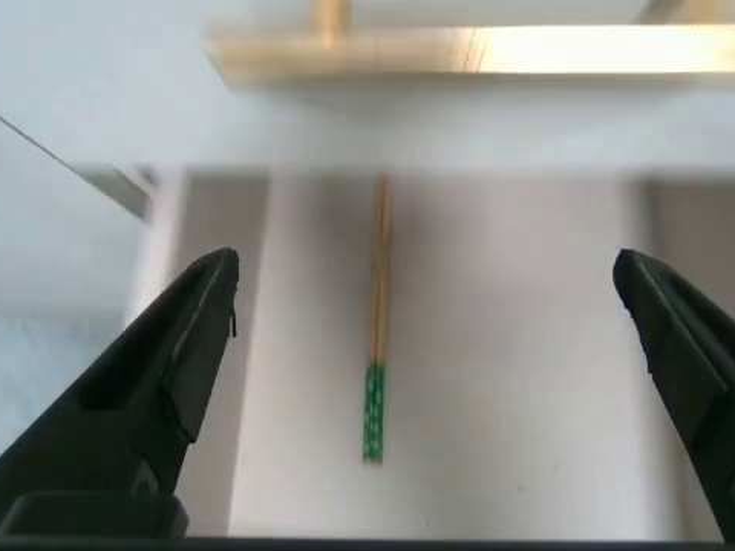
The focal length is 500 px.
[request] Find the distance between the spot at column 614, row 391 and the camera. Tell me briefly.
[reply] Close to 36.7 cm.
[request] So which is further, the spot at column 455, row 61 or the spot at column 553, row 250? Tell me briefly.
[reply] That's the spot at column 553, row 250.
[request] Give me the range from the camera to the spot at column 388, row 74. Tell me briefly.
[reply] The spot at column 388, row 74 sits about 15.9 cm away.
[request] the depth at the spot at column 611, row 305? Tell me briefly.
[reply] Looks like 37.7 cm.
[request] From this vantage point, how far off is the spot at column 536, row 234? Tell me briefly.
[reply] I'd say 39.2 cm.
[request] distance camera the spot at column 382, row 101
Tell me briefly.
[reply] 17.6 cm.
